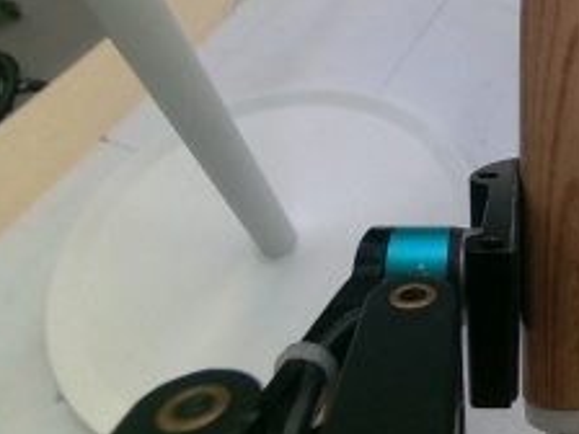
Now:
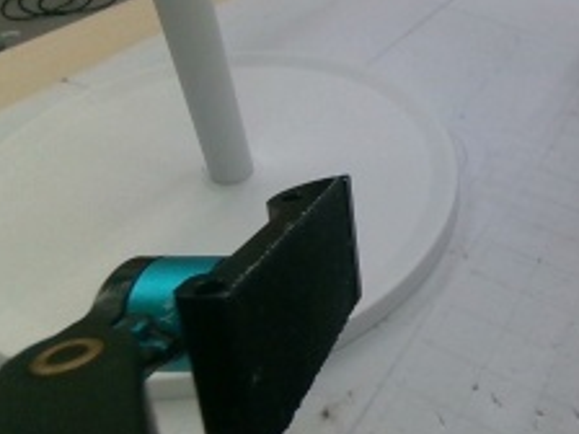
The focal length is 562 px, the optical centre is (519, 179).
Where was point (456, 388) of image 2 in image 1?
out of view
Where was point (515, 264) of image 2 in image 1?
hidden
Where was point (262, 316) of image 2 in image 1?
on the gripper
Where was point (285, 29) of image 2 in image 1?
[297, 45]
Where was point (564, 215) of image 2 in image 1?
out of view
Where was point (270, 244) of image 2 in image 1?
on the gripper
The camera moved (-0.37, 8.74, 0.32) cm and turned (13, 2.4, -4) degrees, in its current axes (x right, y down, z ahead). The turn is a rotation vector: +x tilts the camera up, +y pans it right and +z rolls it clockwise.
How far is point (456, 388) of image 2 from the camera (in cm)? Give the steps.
Match in image 1: out of view, so can't triangulate
Depth by eye ≈ 20.3 cm
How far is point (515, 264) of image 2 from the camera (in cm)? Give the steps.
Match in image 1: hidden, so can't triangulate
Depth by eye ≈ 25.0 cm
